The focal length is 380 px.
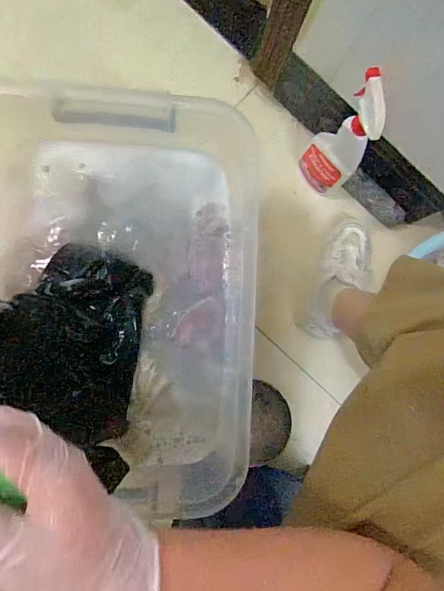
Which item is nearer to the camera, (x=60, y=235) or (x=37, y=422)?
(x=37, y=422)

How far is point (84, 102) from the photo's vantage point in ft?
1.603

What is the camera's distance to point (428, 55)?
1.871 ft

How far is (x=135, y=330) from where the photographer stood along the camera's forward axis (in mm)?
517

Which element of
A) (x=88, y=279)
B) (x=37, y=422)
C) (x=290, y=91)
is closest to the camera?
(x=37, y=422)

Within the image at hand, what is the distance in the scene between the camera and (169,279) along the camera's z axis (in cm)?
52.4

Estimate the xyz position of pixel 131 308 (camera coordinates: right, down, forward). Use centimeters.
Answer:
(-12.3, 1.8, 51.8)

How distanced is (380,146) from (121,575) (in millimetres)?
707

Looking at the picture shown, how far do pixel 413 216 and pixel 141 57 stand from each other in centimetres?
64.0

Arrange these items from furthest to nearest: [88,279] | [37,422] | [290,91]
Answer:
[290,91], [88,279], [37,422]

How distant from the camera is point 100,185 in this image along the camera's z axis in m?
0.522

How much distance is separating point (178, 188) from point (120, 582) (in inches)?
17.64

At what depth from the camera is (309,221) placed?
77.1 cm

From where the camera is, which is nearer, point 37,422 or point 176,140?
point 37,422

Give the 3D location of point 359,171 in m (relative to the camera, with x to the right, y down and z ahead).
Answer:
(0.260, -0.236, 0.720)

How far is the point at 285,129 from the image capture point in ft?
2.503

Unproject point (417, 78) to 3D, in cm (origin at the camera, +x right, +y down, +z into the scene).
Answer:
(30.8, -34.2, 59.8)

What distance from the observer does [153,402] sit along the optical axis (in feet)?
1.685

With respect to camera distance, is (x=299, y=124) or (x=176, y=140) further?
(x=299, y=124)

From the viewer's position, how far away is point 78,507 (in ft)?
0.619

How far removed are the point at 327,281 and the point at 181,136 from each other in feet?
1.136

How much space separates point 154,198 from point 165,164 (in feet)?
0.160

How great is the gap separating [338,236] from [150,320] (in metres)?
0.406
